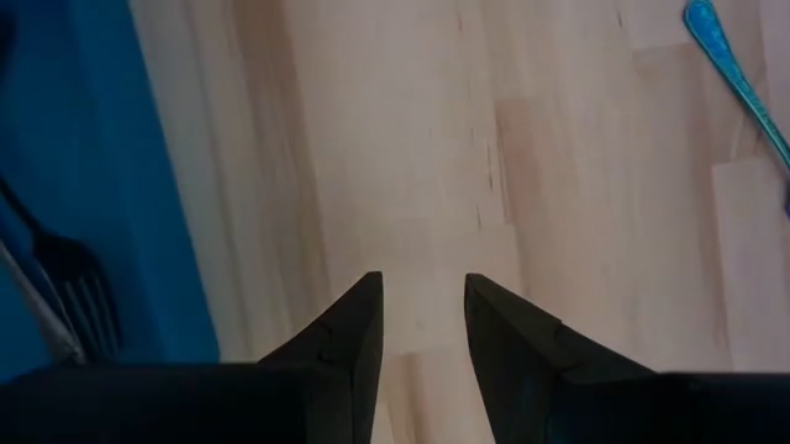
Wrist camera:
The handle near x=700, y=17, relative to the gripper: left side or right side? right
Do the fingers need to come up or go down in the wrist cam's view to aim at the handle near x=700, y=17? up
